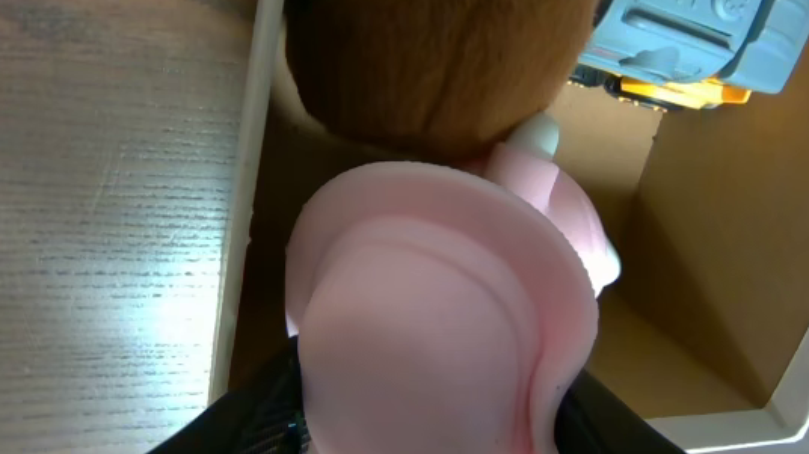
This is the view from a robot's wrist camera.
[request] Pretend the robot grabs the box located at (738, 190) and brings it to the soft pink toy located at (441, 302). Does the gripper carry it left or right in the frame?
[reply] Left
[request] In the image, does the box located at (738, 190) appear up or down from the brown toy located at (441, 6)?
[reply] Down
[request] In the photo, does the box located at (738, 190) lie right or left of the brown toy located at (441, 6)?
[reply] Right
[request] Looking at the picture, is the soft pink toy located at (441, 302) down or up from the brown toy located at (441, 6)? Just say which.
[reply] Down
[request] Does the box located at (738, 190) lie closer to the camera than the brown toy located at (441, 6), or farther from it?
[reply] Farther
[request] Moving the soft pink toy located at (441, 302) so it sits at the box located at (738, 190): farther from the camera, or closer to the camera?
[reply] Farther
